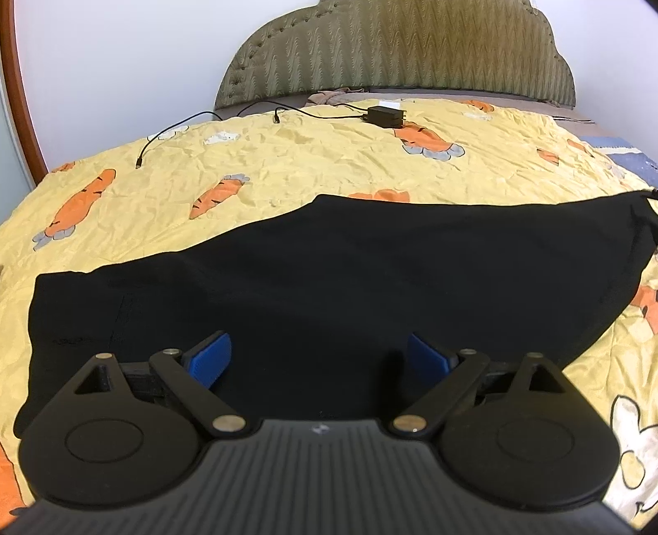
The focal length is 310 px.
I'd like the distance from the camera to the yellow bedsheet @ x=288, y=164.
Close to 398 millimetres.
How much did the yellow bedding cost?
Can't tell from the photo
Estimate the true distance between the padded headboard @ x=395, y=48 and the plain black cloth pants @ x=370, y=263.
~1074 millimetres
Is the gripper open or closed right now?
The gripper is open, with its two fingers apart.
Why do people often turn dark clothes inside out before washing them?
It helps reduce fading and wear on the outer side of the fabric.
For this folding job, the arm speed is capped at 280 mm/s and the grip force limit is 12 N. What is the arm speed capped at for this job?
The arm speed is capped at 280 mm/s.
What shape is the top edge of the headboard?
Curved, with a scalloped outline
